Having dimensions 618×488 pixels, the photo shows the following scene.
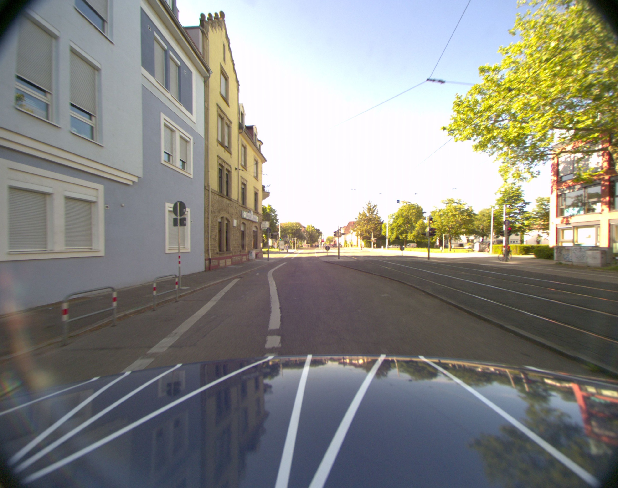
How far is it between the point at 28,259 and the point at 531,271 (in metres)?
21.5

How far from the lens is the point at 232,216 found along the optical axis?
54.5ft

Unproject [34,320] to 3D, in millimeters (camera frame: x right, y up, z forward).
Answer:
(-6278, -1693, 4951)

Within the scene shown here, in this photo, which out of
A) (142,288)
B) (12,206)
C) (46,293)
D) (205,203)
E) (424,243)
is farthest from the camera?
(424,243)

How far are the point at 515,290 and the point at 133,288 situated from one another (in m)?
13.4

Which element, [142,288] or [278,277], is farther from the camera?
[278,277]

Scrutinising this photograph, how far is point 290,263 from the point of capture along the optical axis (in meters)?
19.4

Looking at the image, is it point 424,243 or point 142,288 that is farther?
point 424,243

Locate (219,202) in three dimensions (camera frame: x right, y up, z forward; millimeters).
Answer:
(-6091, 2931, 14635)

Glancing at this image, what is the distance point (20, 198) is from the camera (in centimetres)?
519

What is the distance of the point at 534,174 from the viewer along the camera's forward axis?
17.2 meters

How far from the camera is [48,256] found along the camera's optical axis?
5672 millimetres

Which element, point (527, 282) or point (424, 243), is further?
point (424, 243)

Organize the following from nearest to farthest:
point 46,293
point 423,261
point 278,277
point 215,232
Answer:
point 46,293, point 278,277, point 215,232, point 423,261

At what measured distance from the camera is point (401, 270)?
41.1 ft

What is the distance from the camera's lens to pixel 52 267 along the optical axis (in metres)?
5.69

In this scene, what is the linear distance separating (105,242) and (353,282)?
29.4 ft

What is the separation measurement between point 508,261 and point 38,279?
92.6ft

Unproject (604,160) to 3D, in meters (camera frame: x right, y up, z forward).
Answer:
(22.52, 6.61, 16.62)

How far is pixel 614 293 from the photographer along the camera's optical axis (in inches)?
266

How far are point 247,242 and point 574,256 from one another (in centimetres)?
2464

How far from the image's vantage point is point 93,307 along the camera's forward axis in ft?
19.6

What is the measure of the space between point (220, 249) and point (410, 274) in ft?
40.1
